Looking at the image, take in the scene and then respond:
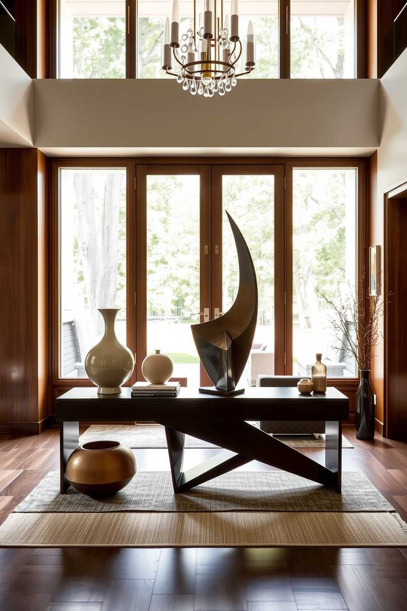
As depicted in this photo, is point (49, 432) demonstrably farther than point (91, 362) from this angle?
Yes

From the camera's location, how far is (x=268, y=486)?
336 cm

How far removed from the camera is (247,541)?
2.59 meters

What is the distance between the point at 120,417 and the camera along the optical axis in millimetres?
3131

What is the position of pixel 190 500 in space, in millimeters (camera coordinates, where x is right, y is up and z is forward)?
(-80, -1212, 3119)

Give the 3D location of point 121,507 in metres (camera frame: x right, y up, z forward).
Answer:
(-0.50, -1.22, 3.02)

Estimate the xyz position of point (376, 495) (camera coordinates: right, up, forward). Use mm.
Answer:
(1106, -1213, 3195)

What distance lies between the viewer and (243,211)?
532 centimetres

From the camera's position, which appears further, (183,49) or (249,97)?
(249,97)

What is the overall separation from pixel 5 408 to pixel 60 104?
2.99 metres

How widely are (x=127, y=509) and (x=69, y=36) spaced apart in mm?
4632

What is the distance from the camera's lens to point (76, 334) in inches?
211

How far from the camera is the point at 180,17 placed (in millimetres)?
5133

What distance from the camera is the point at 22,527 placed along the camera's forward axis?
2.75m

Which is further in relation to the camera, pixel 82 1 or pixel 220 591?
pixel 82 1

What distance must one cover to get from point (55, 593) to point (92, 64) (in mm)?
4743

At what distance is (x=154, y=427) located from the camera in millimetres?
5082

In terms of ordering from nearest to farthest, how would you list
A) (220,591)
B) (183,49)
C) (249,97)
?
(220,591), (183,49), (249,97)

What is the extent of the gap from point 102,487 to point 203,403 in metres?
0.79

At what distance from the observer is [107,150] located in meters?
5.00

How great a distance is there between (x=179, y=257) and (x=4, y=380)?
7.02 ft

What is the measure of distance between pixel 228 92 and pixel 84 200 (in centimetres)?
184

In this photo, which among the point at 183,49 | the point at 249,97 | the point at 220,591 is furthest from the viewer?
the point at 249,97
